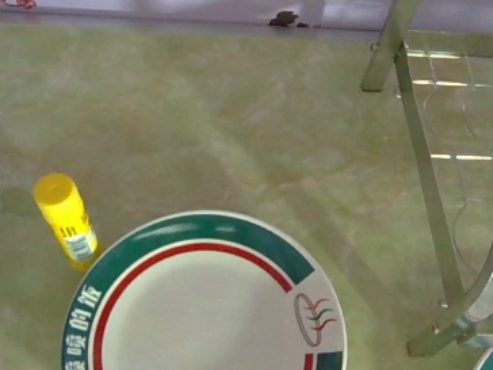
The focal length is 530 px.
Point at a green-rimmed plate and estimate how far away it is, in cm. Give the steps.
Pixel: (203, 348)
Edges: (62, 353), (344, 353)
Span in the image = 344 - 62 = 282 px
Physical span ≈ 19.6 cm
Distance from the camera = focal length × physical span / span in the image = 530 × 19.6 / 282 = 36.8 cm
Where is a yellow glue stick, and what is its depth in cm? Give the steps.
Pixel: (56, 194)
Edges: (54, 228), (85, 212)
Span in the image = √((85 - 54)² + (228 - 212)²) = 35 px
Physical span ≈ 2.3 cm
Distance from the camera = focal length × physical span / span in the image = 530 × 2.3 / 35 = 34.8 cm
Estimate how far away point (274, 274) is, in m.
0.417
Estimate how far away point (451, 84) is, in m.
0.542
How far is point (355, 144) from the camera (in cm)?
50.2
